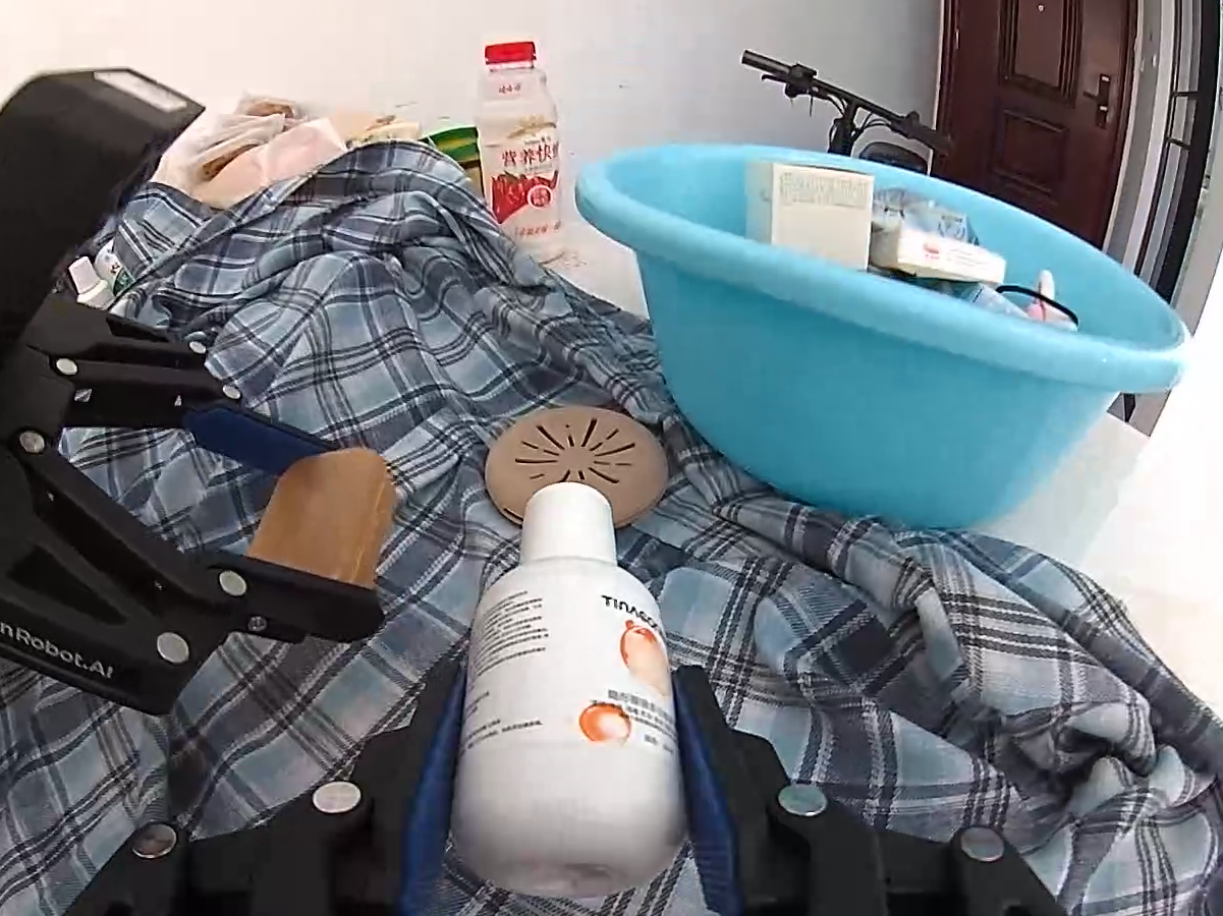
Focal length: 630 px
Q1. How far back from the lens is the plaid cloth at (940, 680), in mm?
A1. Estimated at 164 mm.

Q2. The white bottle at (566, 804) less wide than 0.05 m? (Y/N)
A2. Y

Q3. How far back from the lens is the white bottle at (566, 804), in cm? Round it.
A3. Depth: 8 cm.

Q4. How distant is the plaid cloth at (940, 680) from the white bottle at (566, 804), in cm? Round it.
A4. I get 14 cm.

